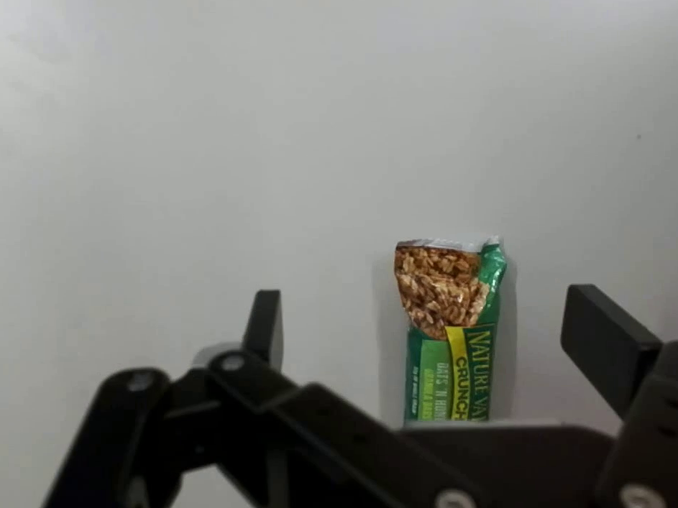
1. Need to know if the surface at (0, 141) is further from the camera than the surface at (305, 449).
yes
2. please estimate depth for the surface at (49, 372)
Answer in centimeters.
28.2 cm
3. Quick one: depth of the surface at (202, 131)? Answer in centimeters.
25.4 cm
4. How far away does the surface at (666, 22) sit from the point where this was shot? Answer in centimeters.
23.6 cm
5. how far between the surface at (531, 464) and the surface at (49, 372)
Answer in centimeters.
27.4 cm
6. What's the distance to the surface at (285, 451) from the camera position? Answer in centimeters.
9.0 cm
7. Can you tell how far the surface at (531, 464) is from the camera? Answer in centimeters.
8.5 cm
